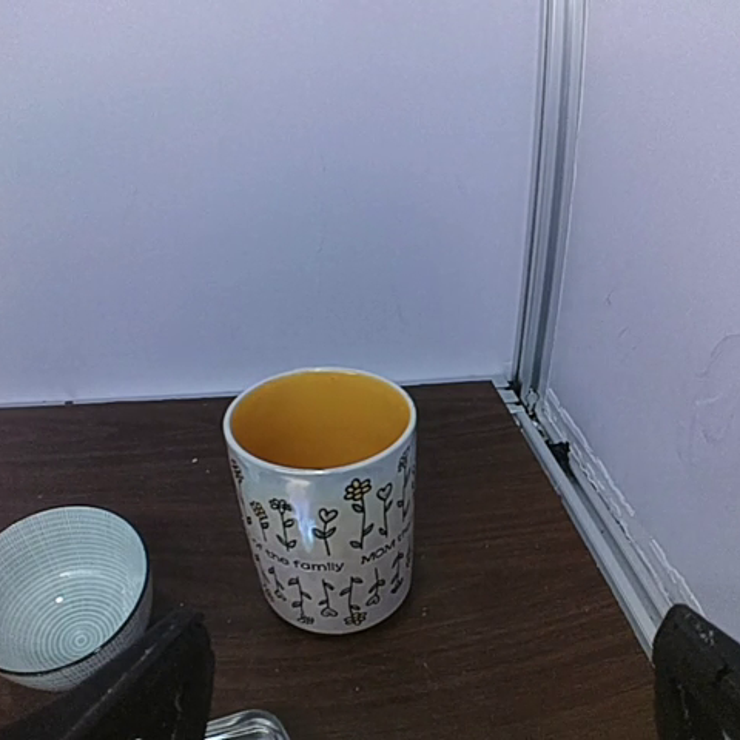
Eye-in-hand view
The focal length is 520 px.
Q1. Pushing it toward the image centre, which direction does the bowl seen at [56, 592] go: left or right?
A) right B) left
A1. A)

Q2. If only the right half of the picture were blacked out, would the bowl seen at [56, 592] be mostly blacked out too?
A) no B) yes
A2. A)

